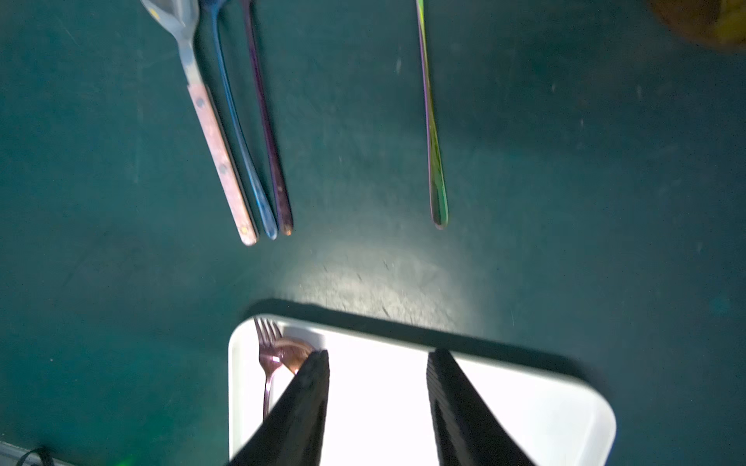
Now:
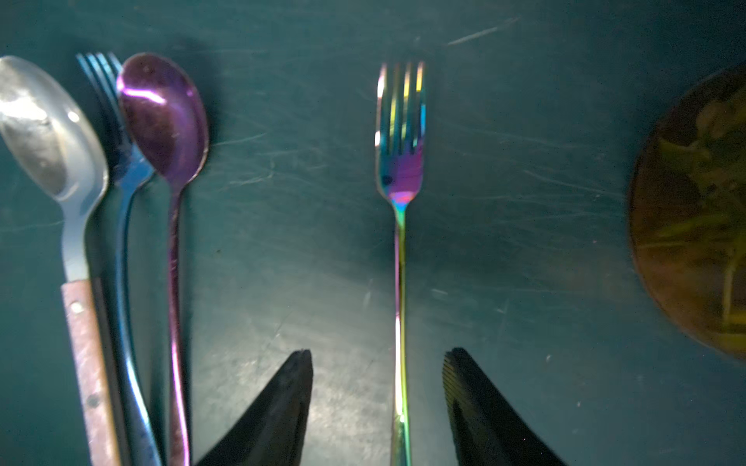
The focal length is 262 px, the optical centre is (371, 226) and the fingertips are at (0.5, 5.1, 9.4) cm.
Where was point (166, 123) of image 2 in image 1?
out of view
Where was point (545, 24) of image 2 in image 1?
out of view
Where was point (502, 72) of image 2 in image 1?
out of view
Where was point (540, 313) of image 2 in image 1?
[546, 48]
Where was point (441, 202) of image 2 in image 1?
out of view
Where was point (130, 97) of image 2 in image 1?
out of view
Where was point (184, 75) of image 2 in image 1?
out of view
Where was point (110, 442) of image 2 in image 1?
[238, 193]
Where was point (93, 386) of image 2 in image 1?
[220, 158]
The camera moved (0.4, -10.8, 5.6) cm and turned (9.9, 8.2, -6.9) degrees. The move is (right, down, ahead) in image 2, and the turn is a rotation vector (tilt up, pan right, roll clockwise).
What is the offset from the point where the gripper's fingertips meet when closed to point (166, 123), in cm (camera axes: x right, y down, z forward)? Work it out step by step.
Match in image 1: out of view, so can't triangulate
Depth by eye ≈ 12.3 cm
Right of the camera ≈ -9.7 cm
Down from the camera ≈ -4.5 cm
From the fingertips = (right, down, depth) - fingertips = (-9.7, -4.5, 12.3) - (0.5, 5.1, 9.4) = (-10.2, -9.6, 2.9) cm
Between the fingers? no
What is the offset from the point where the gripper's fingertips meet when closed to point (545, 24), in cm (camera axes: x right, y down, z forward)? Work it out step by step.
Match in image 1: out of view, so can't triangulate
Depth by eye ≈ 14.1 cm
Right of the camera ≈ 9.4 cm
Down from the camera ≈ -10.1 cm
From the fingertips = (right, down, depth) - fingertips = (9.4, -10.1, 14.1) - (0.5, 5.1, 9.4) = (8.9, -15.2, 4.7) cm
Between the fingers? no
